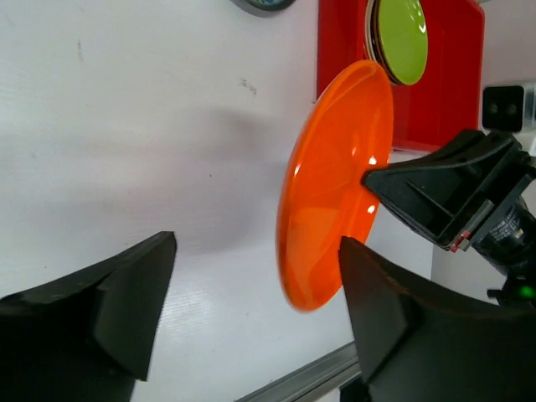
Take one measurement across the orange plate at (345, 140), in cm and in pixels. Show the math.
True size ≈ 15.2 cm
Edge pixels: (302, 309), (364, 60)
Size in the image = √((364 − 302)² + (309 − 60)²) = 257 px
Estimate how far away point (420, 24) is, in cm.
52.0
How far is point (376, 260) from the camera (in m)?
0.11
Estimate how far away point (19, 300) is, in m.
0.07
